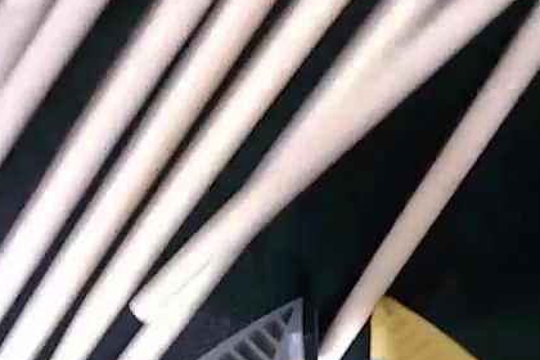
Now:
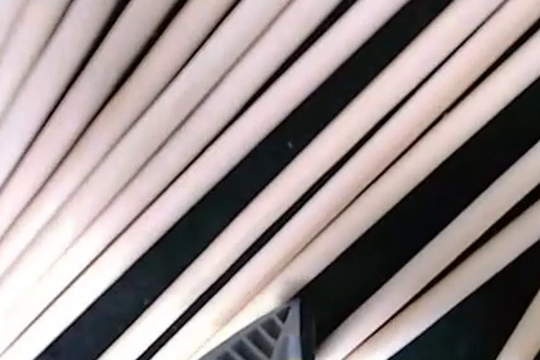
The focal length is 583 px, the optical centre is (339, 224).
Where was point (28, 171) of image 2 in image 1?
out of view
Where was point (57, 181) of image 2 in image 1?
out of view
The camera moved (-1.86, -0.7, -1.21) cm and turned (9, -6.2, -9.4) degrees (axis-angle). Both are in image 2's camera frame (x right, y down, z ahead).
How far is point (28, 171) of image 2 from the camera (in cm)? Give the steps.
In image 1: out of view, so can't triangulate
Depth ≈ 11.2 cm
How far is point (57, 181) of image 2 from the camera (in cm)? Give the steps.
In image 1: out of view, so can't triangulate
Depth ≈ 11.2 cm
